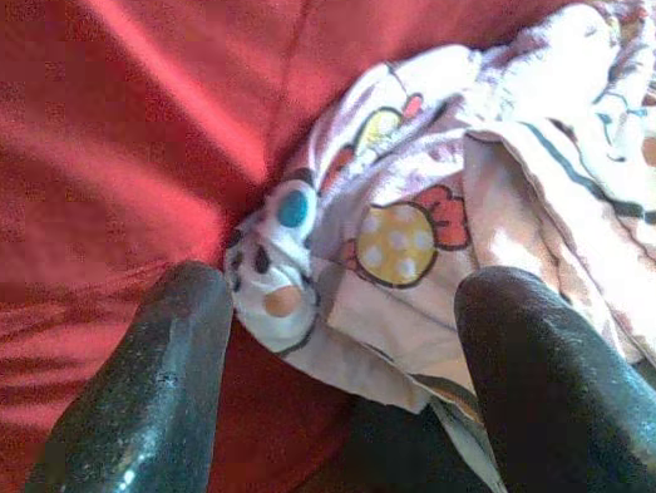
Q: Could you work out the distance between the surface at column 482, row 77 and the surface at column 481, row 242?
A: Approximately 20.0 cm
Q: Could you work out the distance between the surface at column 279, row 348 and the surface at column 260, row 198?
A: Approximately 12.3 cm
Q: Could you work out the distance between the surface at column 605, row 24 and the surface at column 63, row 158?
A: Approximately 55.7 cm
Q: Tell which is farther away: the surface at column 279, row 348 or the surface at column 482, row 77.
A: The surface at column 482, row 77
